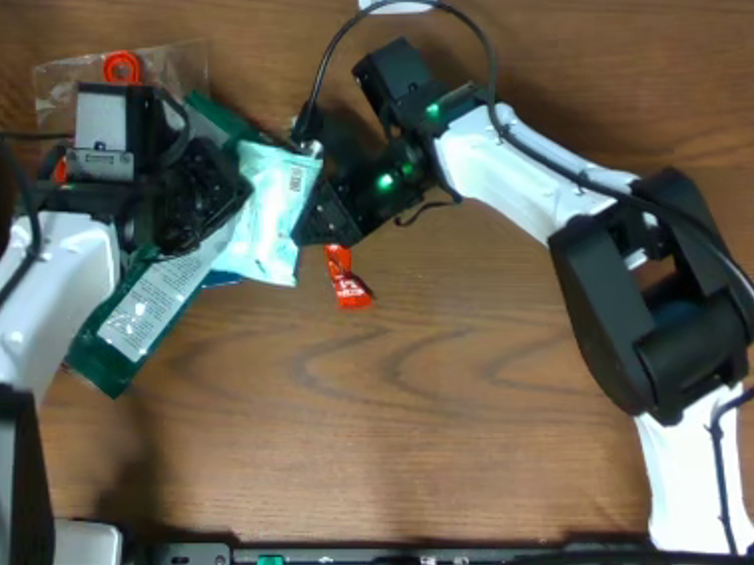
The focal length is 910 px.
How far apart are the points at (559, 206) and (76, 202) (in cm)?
32.2
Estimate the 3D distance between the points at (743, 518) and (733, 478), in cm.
5.1
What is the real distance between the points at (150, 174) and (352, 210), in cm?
18.2
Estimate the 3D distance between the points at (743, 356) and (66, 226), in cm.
43.2
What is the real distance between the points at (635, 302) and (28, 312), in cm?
34.5
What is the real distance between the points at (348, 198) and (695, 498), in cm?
37.5
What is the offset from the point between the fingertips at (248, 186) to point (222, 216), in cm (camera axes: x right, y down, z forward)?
-1.4, 2.9, -7.9
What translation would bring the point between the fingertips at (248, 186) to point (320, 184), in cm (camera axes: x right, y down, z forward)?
7.2, 0.0, -6.6
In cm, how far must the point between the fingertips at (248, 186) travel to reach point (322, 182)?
10.0
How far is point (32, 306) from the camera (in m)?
0.516
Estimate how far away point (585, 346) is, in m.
0.570
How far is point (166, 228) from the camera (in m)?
0.751
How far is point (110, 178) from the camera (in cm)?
67.8
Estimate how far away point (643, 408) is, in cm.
53.4
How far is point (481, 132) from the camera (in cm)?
66.5
